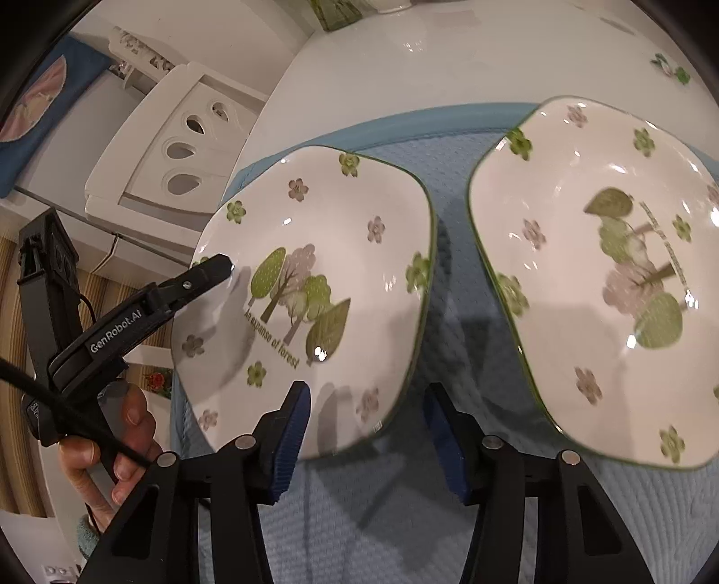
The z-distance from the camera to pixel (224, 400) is 15.2 cm.
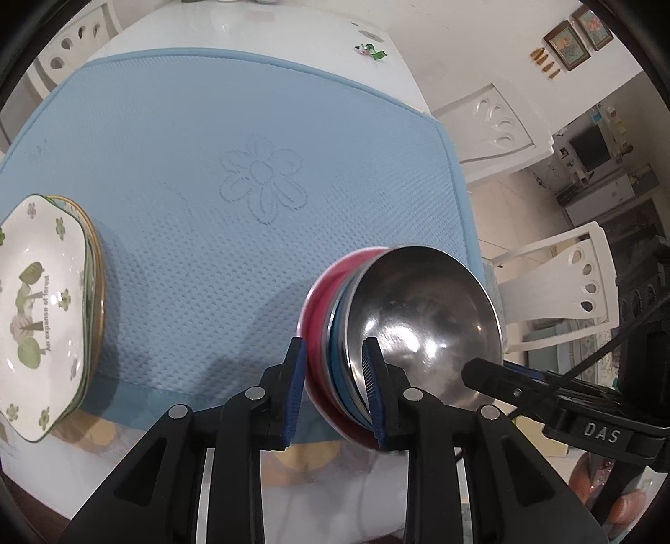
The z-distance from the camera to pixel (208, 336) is 17.6 cm.
